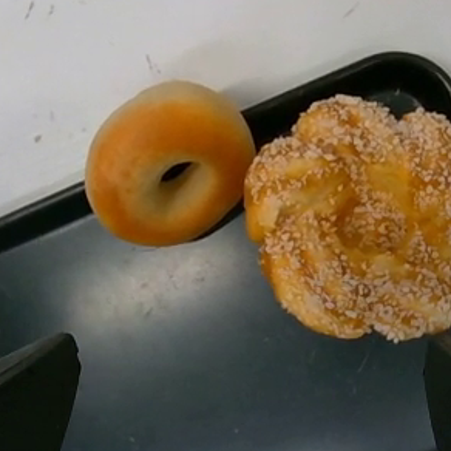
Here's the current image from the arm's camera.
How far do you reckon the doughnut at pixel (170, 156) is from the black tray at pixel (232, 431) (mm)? ~173 millimeters
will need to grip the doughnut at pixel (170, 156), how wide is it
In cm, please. ~9.4 centimeters
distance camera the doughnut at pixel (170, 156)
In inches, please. ~11.8 inches
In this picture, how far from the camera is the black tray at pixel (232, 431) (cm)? ~37.2 centimeters
